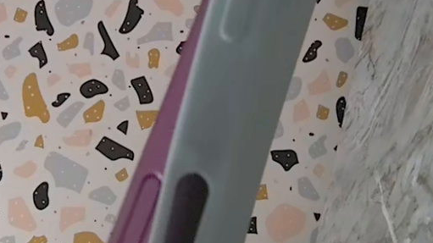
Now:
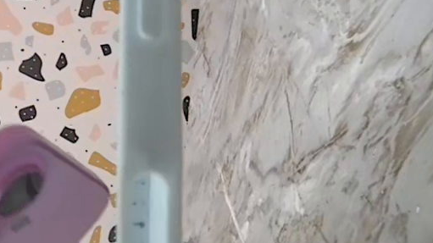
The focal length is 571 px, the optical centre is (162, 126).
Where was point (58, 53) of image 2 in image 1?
hidden
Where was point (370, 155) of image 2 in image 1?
out of view
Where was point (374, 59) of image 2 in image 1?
out of view
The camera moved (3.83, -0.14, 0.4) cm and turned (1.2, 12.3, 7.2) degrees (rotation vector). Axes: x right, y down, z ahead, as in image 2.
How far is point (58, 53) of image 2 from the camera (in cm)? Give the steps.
Same point in image 1: hidden, so can't triangulate
Estimated depth ≈ 91.6 cm
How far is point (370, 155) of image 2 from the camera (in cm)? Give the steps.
Same point in image 1: out of view, so can't triangulate
Estimated depth ≈ 38.4 cm
